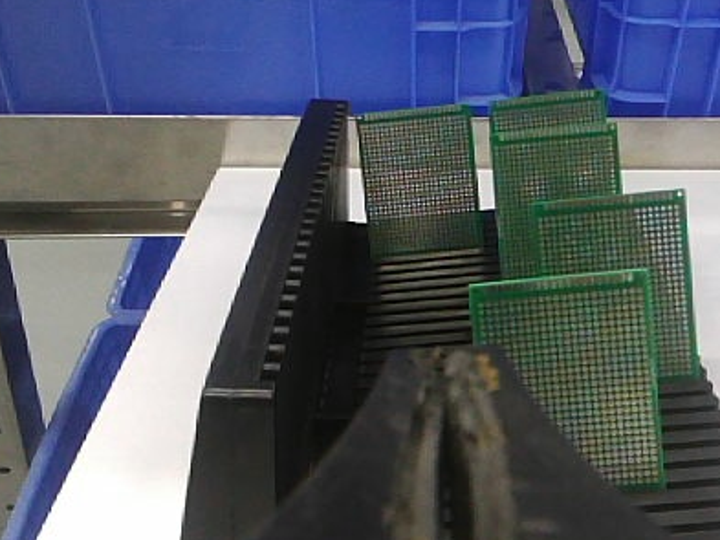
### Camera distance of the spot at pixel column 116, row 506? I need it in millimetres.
356 mm from the camera.

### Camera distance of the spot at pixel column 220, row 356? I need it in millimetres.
276 mm from the camera.

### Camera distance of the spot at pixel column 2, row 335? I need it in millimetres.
866 mm from the camera.

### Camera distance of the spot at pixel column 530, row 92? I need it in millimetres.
626 mm from the camera.

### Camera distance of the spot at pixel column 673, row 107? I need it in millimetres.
592 mm from the camera.

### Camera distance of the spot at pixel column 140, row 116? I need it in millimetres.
604 mm from the camera.

